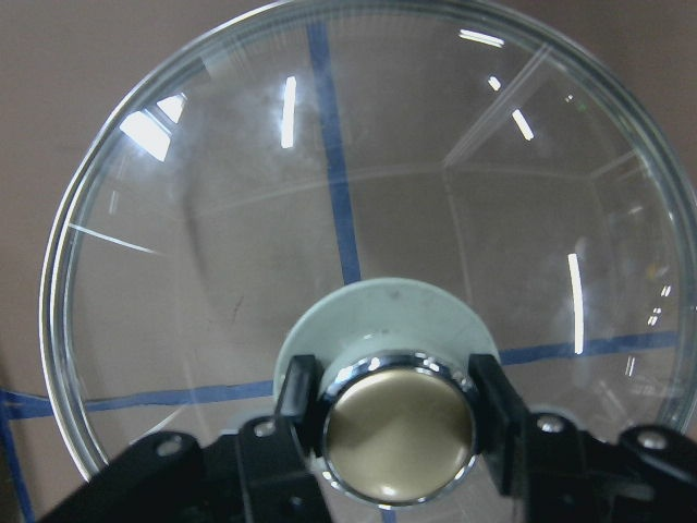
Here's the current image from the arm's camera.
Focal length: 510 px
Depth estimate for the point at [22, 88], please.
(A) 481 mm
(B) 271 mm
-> (B)
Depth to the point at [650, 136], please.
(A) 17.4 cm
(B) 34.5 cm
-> (A)
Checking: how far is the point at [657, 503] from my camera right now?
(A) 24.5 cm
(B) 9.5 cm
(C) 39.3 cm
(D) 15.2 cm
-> (B)
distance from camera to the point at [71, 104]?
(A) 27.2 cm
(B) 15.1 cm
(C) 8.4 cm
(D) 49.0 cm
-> (A)
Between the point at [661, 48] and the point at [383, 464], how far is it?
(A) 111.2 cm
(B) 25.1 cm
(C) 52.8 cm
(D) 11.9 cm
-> (B)
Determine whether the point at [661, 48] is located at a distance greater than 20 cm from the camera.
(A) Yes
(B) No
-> (A)
